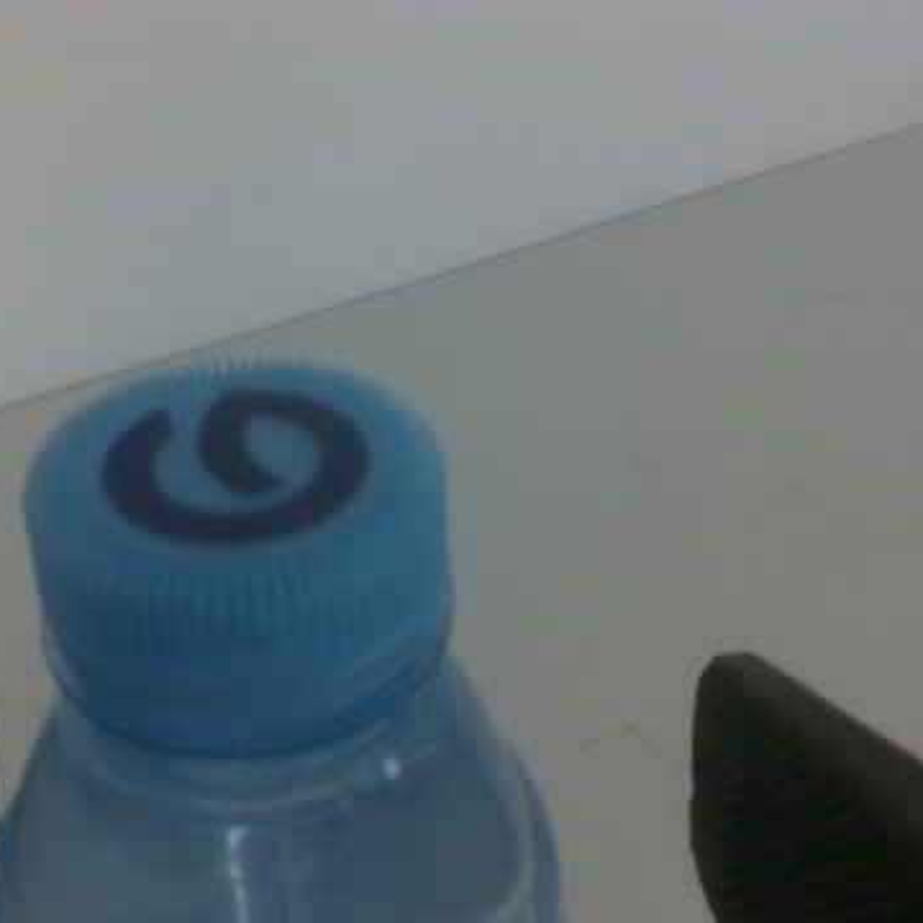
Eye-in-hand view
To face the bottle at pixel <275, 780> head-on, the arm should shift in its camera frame down.
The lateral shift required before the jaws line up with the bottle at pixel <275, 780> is 1.3 cm to the left.
